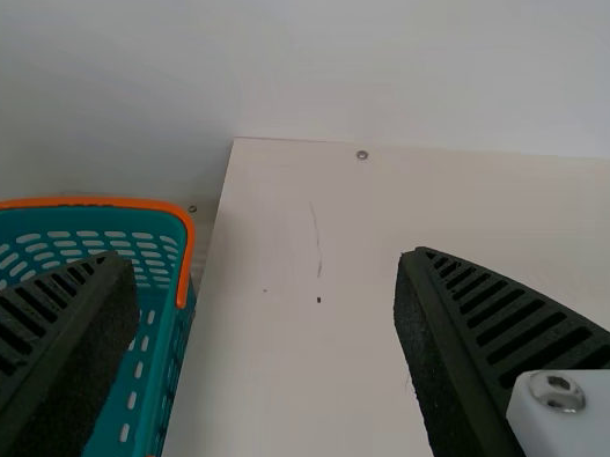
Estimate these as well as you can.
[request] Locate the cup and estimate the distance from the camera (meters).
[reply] Cup not found.
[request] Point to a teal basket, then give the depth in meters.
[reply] (80, 201), 0.57 meters
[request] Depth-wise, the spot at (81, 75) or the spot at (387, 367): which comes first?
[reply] The spot at (387, 367).
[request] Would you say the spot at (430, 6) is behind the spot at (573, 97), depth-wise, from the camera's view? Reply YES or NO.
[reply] NO.
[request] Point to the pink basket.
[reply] No pink basket visible.
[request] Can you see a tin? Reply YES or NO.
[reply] NO.
